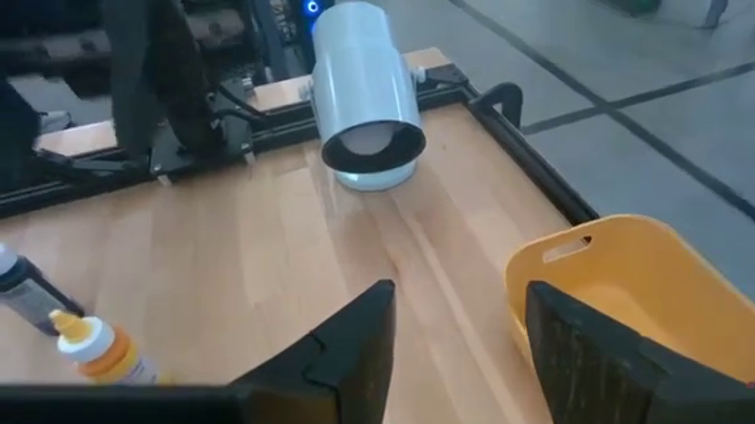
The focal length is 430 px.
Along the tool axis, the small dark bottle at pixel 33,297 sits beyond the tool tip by 221 mm.
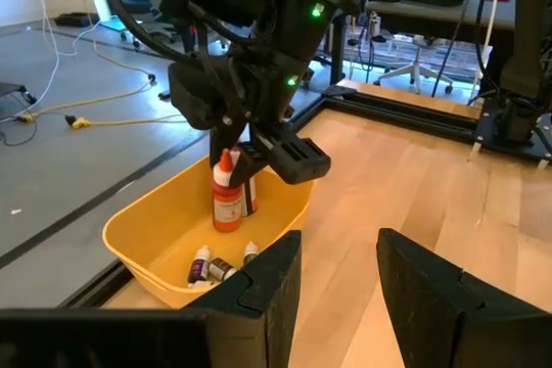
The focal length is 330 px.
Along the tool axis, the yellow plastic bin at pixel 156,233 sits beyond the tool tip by 234 mm.
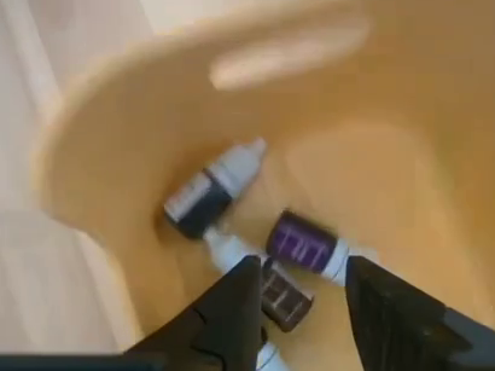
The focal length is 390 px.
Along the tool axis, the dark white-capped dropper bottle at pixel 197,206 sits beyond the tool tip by 45 mm.
